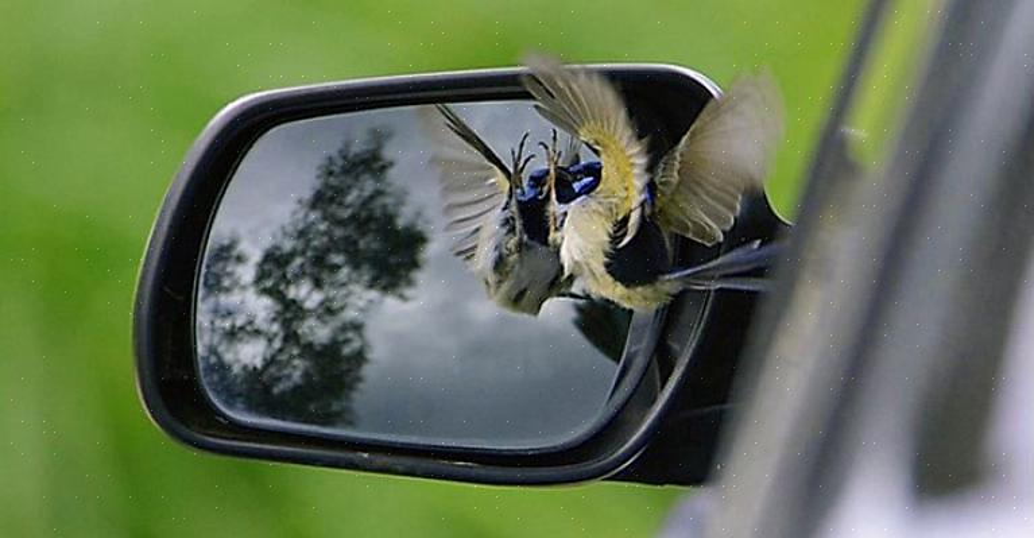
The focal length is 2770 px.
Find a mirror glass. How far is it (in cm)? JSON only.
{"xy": [386, 295], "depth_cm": 107.7}
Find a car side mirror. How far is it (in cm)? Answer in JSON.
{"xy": [399, 302], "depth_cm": 107.5}
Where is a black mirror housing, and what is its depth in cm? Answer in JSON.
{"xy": [651, 356], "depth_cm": 99.1}
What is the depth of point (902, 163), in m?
0.729
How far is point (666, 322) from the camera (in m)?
0.982
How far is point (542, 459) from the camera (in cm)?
102.3
